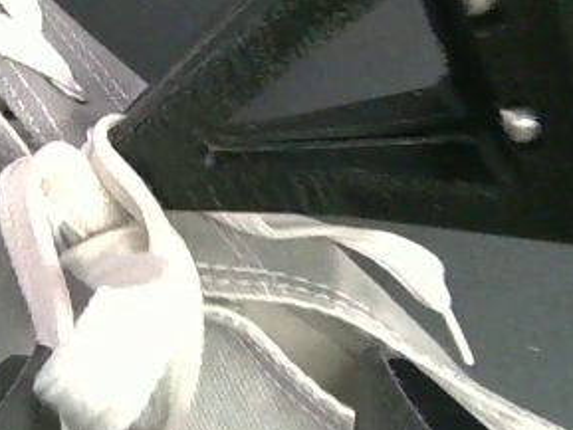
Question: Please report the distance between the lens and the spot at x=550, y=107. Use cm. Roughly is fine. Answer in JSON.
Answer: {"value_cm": 11}

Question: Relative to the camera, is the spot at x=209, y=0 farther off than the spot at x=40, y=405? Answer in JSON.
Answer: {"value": true}

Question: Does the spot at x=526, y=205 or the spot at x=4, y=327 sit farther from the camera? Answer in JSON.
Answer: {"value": "spot at x=4, y=327"}

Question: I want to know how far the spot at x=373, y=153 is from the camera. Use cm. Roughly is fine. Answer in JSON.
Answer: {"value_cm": 13}

